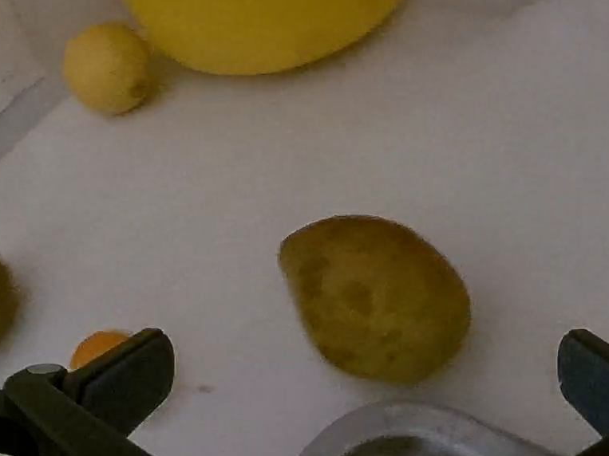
Input: Would an on-camera flash light the lemon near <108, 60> less strongly than the large olive-green fruit near <382, 305>?
Output: yes
Input: If the photo were rotated 90 degrees clockwise, would the large olive-green fruit near <382, 305> appear below or above the lemon?
Output: below
Input: When a scanner sweeps this picture from top to bottom, does it reach the large olive-green fruit near <382, 305> earlier than the lemon?
Output: no
Input: With fake shallow focus locked on the nearest part of the scene, which of the lemon or the large olive-green fruit near <382, 305> would look softer?
Output: the lemon
Input: Suppose a haze effect is added that grows stronger toward the bottom of the picture; which of the lemon or the large olive-green fruit near <382, 305> looks hazier?
Output: the large olive-green fruit
